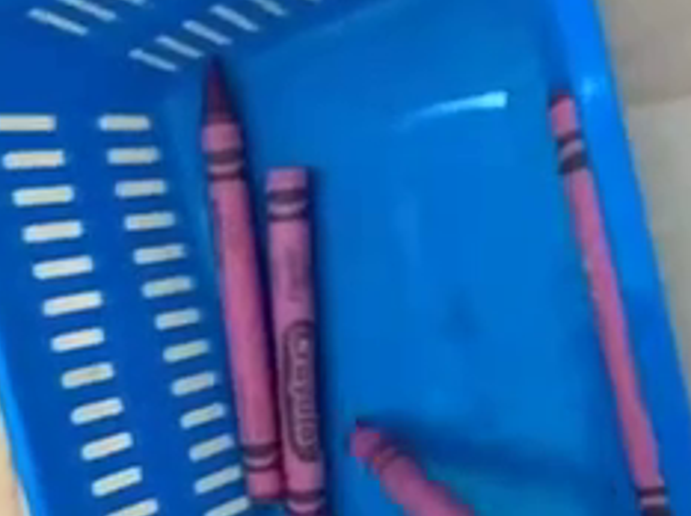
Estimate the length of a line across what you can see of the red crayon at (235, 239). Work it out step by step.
Real span ≈ 9.0 cm
Edge pixels: (214, 63), (266, 499)
Span in pixels = √((266 − 214)² + (499 − 63)²) = 439 px
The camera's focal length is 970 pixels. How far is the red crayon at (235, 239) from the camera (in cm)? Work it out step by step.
Depth = focal length × real span ÷ span in pixels = 970 × 9.0 ÷ 439 = 19.9 cm
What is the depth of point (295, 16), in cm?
18.3
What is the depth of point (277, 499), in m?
0.206
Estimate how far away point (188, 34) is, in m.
0.185
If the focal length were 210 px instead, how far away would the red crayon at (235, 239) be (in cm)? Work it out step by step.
Depth = focal length × real span ÷ span in pixels = 210 × 9.0 ÷ 439 = 4.3 cm
